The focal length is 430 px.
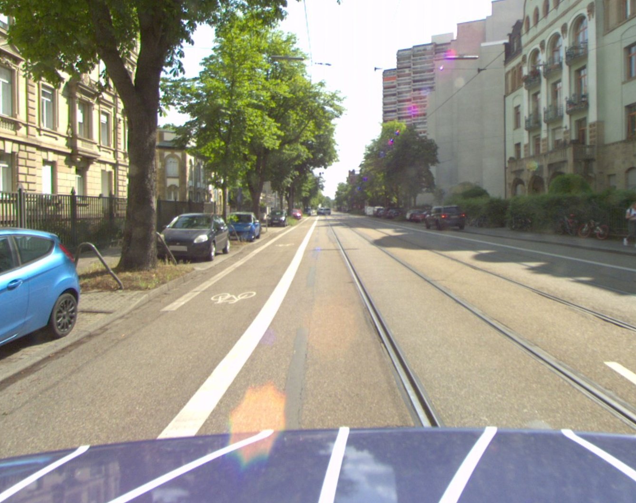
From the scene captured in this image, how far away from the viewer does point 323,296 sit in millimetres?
8273

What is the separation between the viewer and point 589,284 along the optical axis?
896cm

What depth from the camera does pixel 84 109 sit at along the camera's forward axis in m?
26.4

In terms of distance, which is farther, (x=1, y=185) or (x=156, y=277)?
(x=1, y=185)

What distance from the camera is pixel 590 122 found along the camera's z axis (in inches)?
1038

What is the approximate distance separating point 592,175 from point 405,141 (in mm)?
31442

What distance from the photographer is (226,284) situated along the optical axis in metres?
10.3

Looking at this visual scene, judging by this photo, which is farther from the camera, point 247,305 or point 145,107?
point 145,107

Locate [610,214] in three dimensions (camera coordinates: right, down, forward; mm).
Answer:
(14906, -1875, 20987)

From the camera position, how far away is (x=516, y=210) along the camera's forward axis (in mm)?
25455

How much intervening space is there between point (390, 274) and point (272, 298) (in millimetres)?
3521

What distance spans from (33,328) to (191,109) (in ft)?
47.0

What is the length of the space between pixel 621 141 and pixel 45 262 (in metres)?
29.1

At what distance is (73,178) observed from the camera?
25.3 meters

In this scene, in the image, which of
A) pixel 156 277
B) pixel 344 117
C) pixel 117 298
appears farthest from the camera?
pixel 344 117

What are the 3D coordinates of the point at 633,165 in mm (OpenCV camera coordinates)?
(18174, -4899, 23362)

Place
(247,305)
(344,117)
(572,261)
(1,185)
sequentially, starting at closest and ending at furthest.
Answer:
1. (247,305)
2. (572,261)
3. (1,185)
4. (344,117)

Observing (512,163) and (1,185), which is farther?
(512,163)

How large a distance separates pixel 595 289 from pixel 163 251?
385 inches

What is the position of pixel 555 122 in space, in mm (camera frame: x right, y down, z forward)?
(17909, -9617, 30752)

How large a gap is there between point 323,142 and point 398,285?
145 feet

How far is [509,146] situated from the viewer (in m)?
39.6

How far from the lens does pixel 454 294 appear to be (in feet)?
26.7
